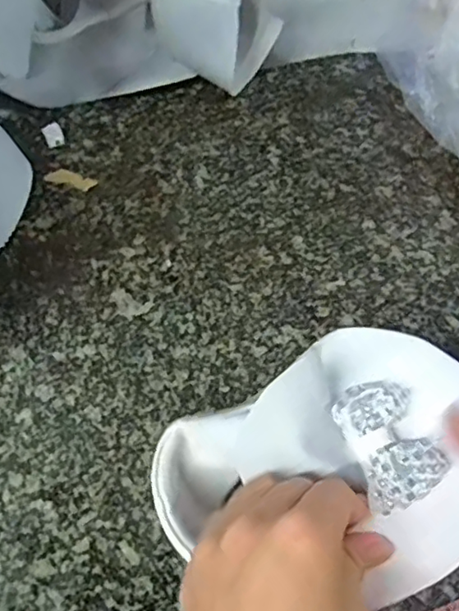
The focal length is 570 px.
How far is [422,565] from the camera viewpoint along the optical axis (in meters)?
0.24

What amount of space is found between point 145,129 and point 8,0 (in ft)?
0.41

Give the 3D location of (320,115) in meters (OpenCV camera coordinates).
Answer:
(0.066, -0.136, 0.428)

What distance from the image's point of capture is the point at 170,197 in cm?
38.9

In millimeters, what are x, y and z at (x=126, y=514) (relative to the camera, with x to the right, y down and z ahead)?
(-54, 109, 289)

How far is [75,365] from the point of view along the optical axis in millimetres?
330

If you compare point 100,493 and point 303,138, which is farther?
point 303,138

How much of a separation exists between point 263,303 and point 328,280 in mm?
44

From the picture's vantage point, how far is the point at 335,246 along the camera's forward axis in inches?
14.65

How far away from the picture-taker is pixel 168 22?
15.23 inches

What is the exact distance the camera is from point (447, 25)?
1.094ft

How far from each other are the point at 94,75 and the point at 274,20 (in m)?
0.14

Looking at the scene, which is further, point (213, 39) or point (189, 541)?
point (213, 39)

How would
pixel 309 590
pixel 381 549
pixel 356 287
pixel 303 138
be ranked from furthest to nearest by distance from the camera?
pixel 303 138
pixel 356 287
pixel 381 549
pixel 309 590

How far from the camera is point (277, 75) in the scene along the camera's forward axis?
44.7cm

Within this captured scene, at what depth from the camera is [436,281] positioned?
0.36m

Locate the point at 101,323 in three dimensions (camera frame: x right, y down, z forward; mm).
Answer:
(-76, 11, 344)

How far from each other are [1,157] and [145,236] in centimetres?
9.8

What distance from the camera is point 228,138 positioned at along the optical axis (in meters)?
0.41

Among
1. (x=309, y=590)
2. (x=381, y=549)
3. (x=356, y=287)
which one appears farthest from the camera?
(x=356, y=287)

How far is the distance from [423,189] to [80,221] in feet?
0.76

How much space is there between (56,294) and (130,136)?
13.2 cm

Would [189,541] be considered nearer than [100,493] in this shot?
Yes
